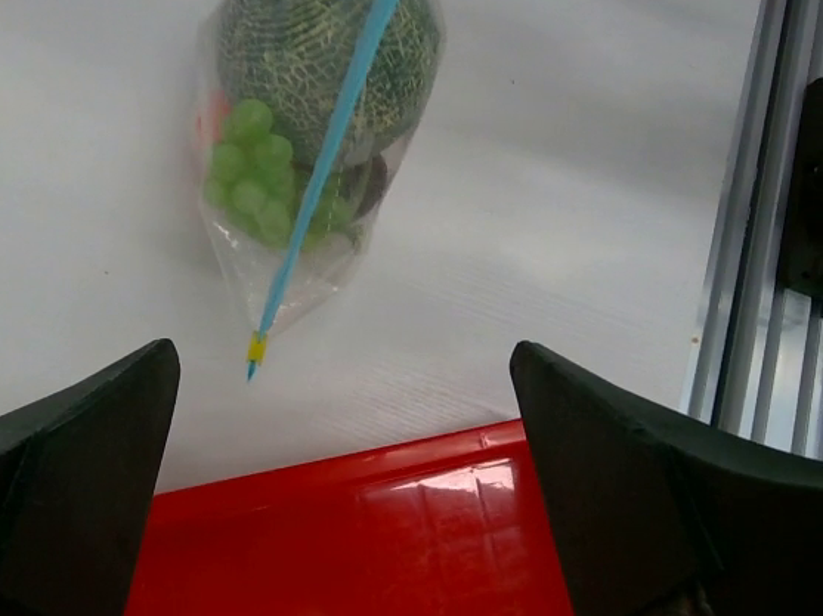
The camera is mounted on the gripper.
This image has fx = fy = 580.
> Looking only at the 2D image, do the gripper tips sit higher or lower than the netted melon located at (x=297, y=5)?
lower
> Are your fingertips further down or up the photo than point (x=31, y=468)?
up
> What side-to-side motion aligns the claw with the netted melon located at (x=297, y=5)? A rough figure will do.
left 0.03 m
